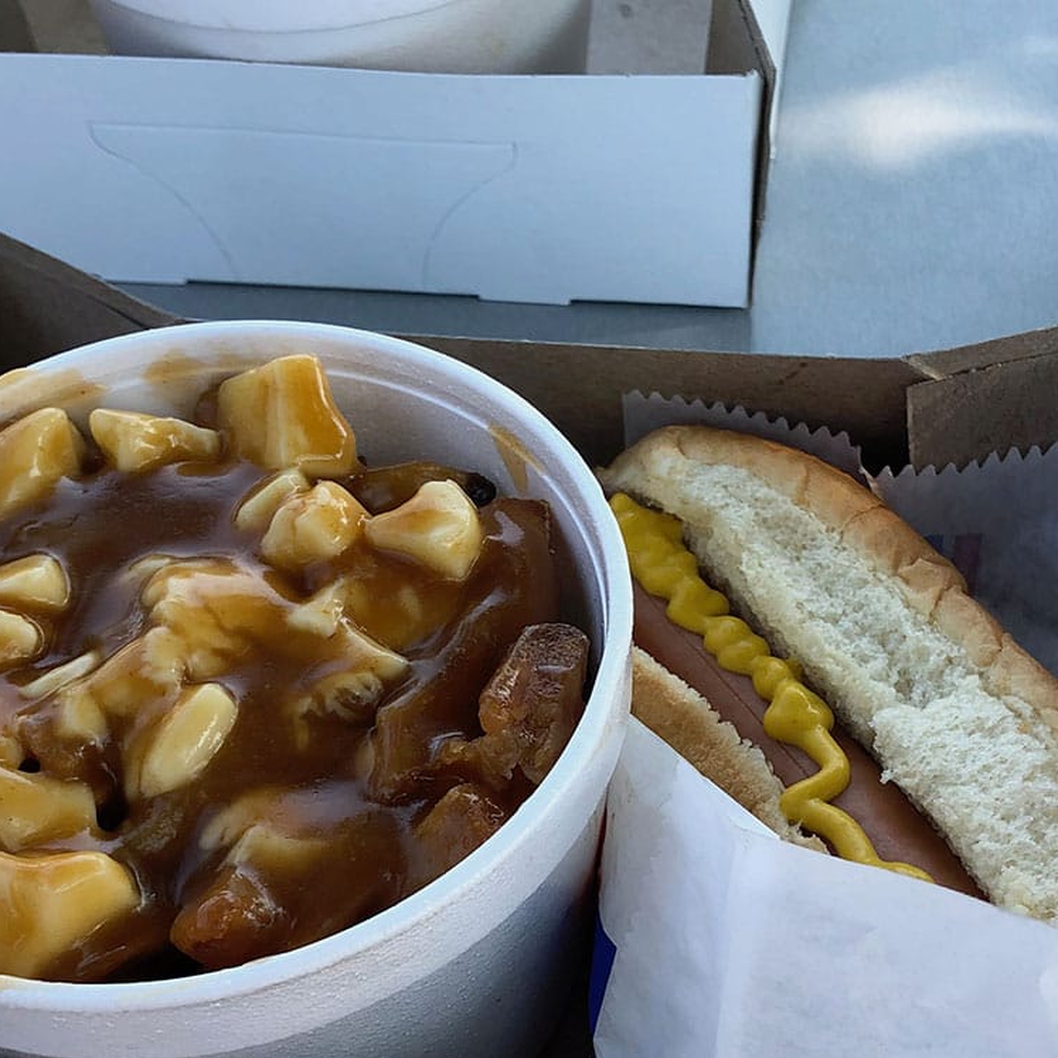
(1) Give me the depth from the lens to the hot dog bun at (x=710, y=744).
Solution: Somewhere near 12.9 in.
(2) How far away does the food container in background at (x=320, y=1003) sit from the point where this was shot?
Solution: Estimated at 10.2 in.
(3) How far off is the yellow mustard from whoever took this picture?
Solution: Close to 12.9 in.
